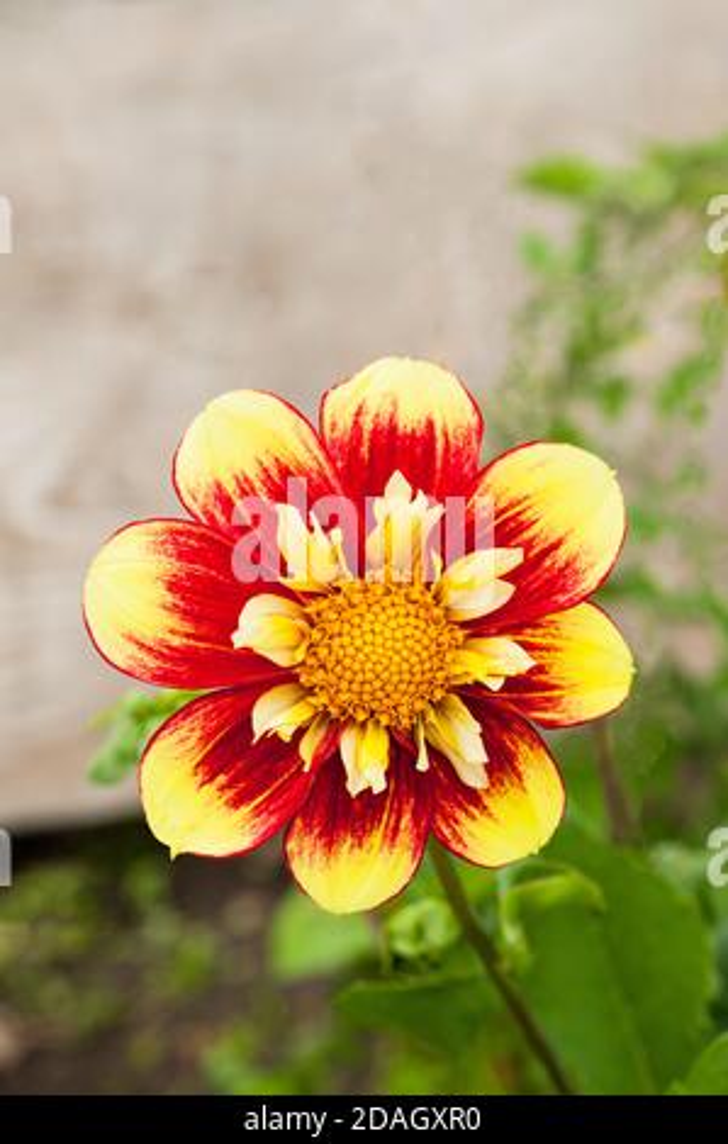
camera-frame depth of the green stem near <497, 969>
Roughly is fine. 51 centimeters or so.
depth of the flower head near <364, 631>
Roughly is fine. 46 centimeters or so.
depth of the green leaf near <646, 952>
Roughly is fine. 60 centimeters or so.
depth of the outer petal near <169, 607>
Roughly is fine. 46 centimeters or so.
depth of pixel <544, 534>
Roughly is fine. 46 centimeters or so.
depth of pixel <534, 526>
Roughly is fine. 46 centimeters or so.
